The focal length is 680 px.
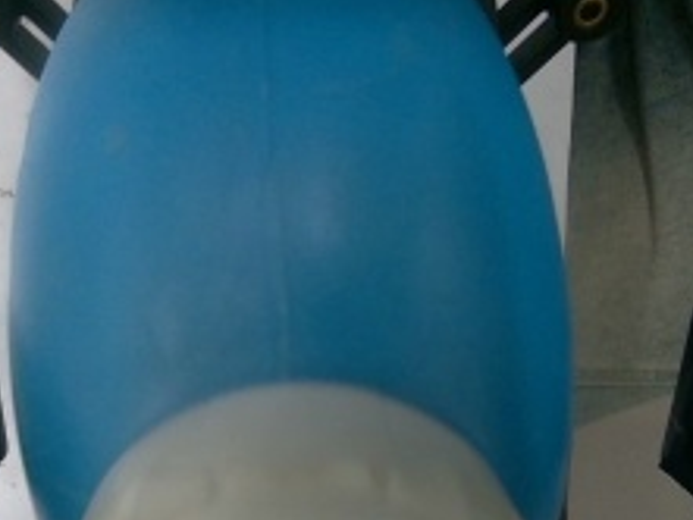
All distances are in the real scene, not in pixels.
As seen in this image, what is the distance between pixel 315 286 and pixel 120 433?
0.026 m

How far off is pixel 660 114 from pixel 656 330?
0.373 feet

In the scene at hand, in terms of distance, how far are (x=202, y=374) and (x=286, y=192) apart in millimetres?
21

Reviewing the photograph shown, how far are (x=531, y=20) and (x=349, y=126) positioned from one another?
0.042m

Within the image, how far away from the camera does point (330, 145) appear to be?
7.3cm

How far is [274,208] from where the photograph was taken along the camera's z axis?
0.071 metres

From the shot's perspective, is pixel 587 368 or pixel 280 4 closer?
pixel 280 4

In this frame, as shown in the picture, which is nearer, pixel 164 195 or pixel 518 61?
pixel 164 195

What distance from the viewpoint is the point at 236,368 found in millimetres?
71

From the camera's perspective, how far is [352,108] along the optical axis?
74 millimetres

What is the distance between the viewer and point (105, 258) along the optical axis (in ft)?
0.235

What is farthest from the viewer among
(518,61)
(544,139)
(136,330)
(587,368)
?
(587,368)

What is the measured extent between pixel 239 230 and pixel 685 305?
35.5cm

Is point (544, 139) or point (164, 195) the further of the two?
point (544, 139)

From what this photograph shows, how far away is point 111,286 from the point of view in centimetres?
7.1

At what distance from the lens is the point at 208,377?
70 mm

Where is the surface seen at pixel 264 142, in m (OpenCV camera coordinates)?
(-0.009, -0.012, 0.072)

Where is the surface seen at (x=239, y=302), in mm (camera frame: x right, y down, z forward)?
(-11, 4, 71)

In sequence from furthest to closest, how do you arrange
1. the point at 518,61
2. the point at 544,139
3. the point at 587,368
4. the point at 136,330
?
the point at 587,368
the point at 544,139
the point at 518,61
the point at 136,330

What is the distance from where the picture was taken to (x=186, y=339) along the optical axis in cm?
7.0

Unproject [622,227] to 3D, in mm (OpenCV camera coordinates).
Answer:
(144, -17, 380)

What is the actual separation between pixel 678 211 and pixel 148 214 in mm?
358

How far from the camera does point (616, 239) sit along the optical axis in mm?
379
